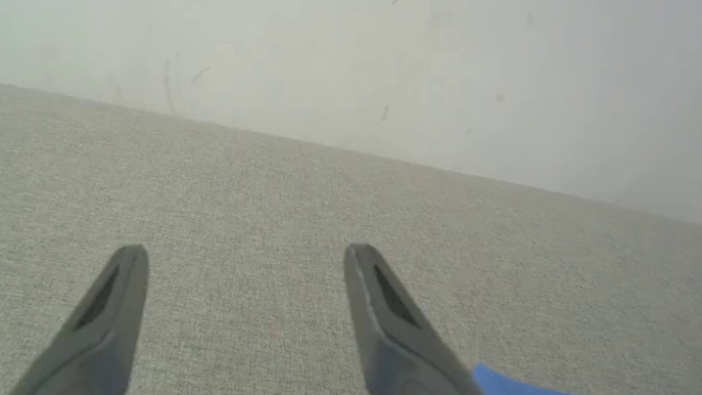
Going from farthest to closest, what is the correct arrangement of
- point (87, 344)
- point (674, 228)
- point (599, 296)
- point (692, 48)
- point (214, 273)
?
point (692, 48)
point (674, 228)
point (599, 296)
point (214, 273)
point (87, 344)

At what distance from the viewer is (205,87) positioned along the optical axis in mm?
586

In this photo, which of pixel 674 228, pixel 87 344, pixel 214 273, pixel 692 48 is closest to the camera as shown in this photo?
pixel 87 344

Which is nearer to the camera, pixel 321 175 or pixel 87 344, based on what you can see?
pixel 87 344

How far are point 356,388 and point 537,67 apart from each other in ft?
1.66

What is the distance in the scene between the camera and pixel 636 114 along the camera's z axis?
66.6 centimetres

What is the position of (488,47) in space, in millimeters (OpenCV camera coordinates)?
(153, -169, 599)

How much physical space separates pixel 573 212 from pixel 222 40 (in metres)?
0.40

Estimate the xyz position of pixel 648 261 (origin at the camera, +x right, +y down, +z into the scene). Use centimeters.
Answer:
(22.0, 4.8, 41.4)

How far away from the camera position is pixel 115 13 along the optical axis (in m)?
0.53

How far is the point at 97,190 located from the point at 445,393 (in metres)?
0.28

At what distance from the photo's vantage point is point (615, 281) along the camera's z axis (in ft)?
1.21

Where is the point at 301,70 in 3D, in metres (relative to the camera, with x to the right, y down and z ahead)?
(-0.059, -0.149, 0.588)

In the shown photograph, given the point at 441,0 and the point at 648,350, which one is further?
the point at 441,0

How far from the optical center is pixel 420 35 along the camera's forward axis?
0.58 meters

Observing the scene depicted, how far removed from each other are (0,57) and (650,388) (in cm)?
67.8

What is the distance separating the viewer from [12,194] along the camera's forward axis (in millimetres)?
264

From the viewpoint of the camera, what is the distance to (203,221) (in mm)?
289

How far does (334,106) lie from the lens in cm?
61.9

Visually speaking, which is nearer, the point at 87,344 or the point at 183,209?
the point at 87,344

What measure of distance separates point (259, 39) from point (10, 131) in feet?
1.00

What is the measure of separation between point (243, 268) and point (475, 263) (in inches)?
5.96

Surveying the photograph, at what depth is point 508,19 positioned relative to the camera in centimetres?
58.4
